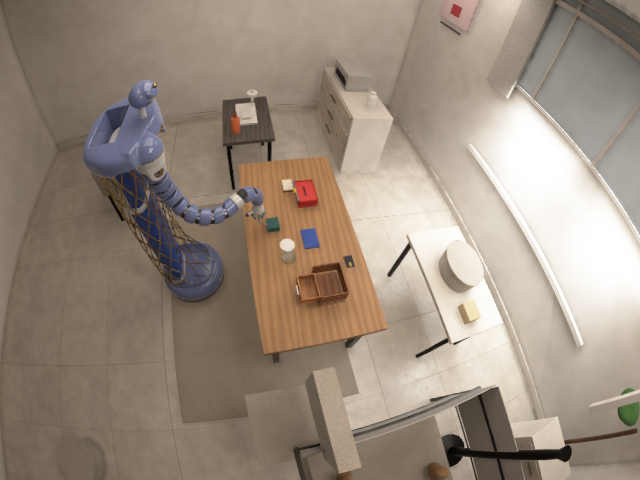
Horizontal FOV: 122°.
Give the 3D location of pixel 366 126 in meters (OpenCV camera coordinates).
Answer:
(0.507, -1.237, 3.091)

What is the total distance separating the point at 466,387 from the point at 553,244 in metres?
1.55

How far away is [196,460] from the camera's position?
180.3cm

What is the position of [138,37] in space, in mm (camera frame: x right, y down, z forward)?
(-2257, -2518, 2657)

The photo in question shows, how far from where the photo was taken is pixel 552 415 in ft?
6.57

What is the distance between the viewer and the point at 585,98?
148.3 centimetres

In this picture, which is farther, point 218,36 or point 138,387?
point 218,36

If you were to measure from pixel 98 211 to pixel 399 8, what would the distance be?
4.70 m

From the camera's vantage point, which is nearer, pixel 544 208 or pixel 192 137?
pixel 544 208

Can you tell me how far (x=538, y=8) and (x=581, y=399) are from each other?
11.329 ft

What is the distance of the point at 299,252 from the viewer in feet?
6.83

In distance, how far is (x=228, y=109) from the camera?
3.03 m

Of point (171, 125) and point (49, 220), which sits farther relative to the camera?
point (171, 125)

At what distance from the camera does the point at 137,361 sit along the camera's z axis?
2.16m

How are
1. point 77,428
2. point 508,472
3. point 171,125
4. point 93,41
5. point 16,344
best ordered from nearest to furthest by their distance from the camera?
point 508,472 → point 77,428 → point 16,344 → point 93,41 → point 171,125

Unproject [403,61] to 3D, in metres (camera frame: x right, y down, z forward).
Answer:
(1.269, -2.712, 3.893)

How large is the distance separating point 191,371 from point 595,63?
4.07 m

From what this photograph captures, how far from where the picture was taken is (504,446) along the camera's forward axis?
1.38 metres

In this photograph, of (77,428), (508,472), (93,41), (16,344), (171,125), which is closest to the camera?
(508,472)

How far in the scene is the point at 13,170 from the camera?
232.6 cm

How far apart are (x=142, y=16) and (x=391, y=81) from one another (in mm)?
3720

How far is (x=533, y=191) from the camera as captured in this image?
2261 mm

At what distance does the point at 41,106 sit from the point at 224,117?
312.8 cm
